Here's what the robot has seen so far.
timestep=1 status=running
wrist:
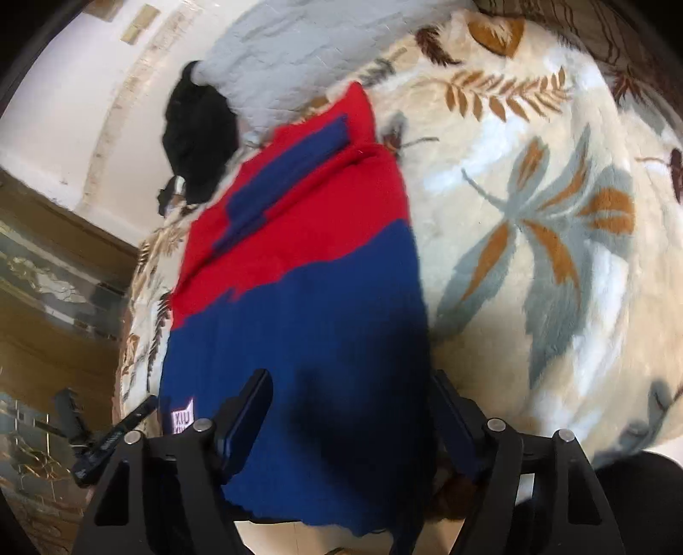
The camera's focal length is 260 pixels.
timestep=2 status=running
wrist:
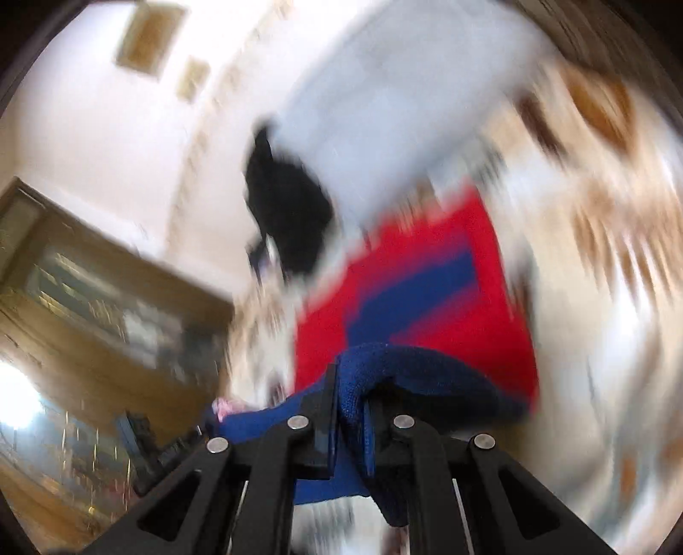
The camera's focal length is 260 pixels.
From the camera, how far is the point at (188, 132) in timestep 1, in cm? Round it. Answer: 51 cm
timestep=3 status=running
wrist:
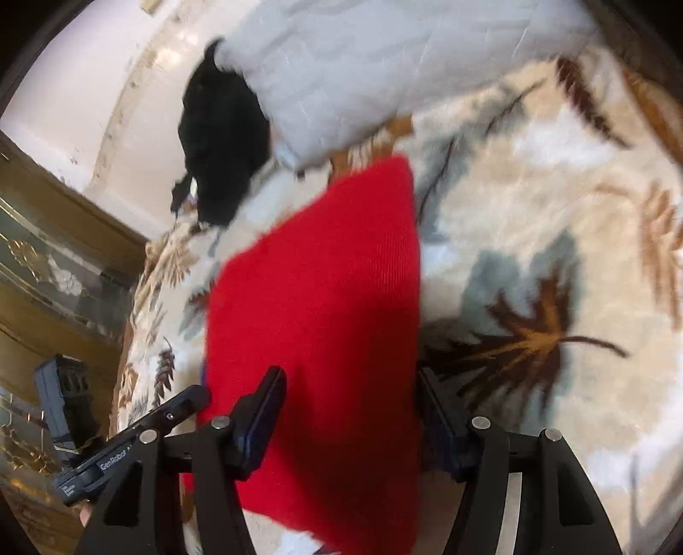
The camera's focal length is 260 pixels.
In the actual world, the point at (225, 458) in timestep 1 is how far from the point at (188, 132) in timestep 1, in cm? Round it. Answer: 78 cm
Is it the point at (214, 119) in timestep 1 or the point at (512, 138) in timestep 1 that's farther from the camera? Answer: the point at (214, 119) in timestep 1
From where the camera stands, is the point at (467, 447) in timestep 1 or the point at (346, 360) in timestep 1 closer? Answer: the point at (467, 447) in timestep 1
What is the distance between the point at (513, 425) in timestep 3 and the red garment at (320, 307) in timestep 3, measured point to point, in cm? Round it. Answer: 13 cm
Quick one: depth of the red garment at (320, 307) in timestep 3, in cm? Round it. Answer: 15 cm
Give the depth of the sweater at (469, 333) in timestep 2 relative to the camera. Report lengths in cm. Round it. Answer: 22 cm
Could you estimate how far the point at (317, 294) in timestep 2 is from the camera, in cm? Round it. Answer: 55 cm
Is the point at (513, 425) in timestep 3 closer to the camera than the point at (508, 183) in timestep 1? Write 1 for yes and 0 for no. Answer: 1
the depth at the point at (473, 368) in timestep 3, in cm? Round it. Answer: 13 cm
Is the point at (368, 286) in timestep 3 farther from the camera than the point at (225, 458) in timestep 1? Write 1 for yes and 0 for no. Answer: 1
